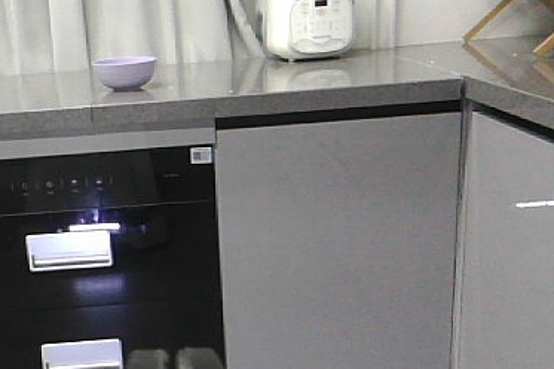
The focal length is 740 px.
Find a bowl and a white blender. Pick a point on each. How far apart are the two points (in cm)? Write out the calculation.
Bowl: pixel (121, 72), depth: about 146.3 cm
White blender: pixel (309, 3), depth: about 170.9 cm
Offset across the image: about 46.5 cm
Depth offset = 170.9 - 146.3 = 24.6 cm
Straight-line distance = sqrt(offset across the image^2 + depth offset^2) = sqrt(46.5^2 + 24.6^2) = 52.6 cm
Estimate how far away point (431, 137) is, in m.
1.389
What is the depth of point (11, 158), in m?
1.389
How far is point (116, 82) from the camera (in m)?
1.483
